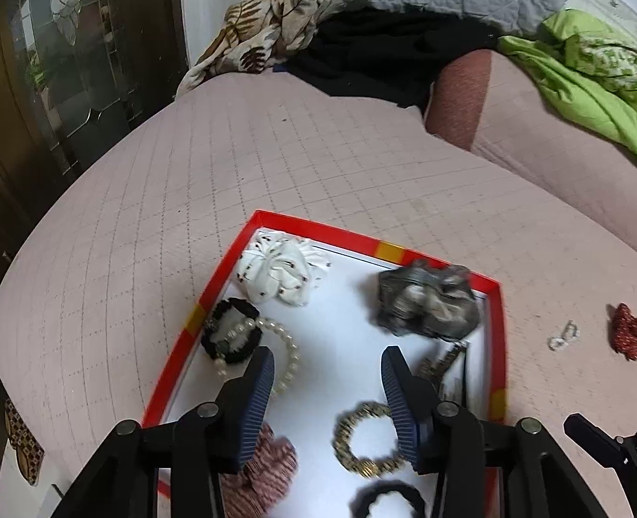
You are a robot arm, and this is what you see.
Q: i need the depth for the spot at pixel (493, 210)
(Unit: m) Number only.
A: 0.370
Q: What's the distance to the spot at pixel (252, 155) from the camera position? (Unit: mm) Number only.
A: 401
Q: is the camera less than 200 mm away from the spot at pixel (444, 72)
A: No
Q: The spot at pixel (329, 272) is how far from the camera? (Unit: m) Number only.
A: 0.276
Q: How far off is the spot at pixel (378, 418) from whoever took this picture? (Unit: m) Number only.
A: 0.196
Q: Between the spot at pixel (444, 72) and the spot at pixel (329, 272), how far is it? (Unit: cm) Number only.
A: 50.2
